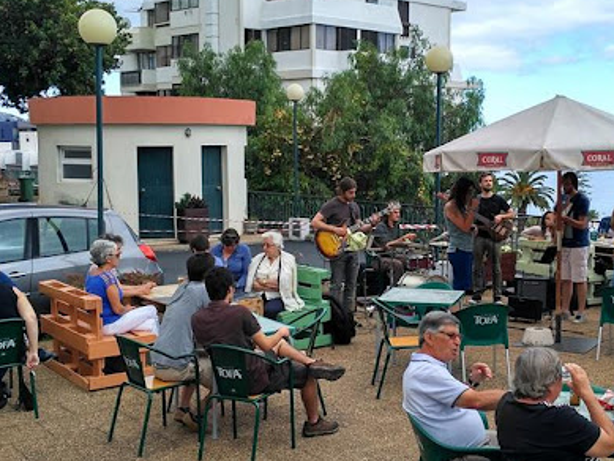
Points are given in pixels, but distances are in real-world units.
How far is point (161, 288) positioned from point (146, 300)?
0.21 m

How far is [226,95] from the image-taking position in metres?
32.5

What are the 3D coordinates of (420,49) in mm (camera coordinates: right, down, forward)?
(4393, -6983, 32143)

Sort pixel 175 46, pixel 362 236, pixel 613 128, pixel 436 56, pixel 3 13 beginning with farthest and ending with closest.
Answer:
pixel 175 46
pixel 3 13
pixel 436 56
pixel 362 236
pixel 613 128

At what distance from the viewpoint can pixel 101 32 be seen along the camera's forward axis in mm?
9901

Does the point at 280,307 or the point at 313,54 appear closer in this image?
the point at 280,307

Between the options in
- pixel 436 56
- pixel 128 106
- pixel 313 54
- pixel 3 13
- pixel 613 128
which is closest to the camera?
pixel 613 128

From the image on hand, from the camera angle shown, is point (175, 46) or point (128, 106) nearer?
point (128, 106)

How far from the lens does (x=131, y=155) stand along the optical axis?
70.3ft

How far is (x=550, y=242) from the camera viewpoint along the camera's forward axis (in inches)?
460

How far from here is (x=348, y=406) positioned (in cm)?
711

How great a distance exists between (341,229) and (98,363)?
3200mm

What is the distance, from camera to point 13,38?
106 feet

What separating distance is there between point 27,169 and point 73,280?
37675 millimetres

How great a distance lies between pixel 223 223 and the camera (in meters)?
22.7

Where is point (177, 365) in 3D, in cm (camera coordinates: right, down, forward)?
(-96, 100, 630)

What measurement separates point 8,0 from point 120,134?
13558 millimetres

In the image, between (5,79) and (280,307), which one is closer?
(280,307)

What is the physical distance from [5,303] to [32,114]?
54.0ft

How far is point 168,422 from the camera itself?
22.4 feet

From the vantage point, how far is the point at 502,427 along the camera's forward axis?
3820 millimetres

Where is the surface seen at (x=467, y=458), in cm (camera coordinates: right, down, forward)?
(85, 120, 433)

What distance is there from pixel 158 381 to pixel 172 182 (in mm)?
16047
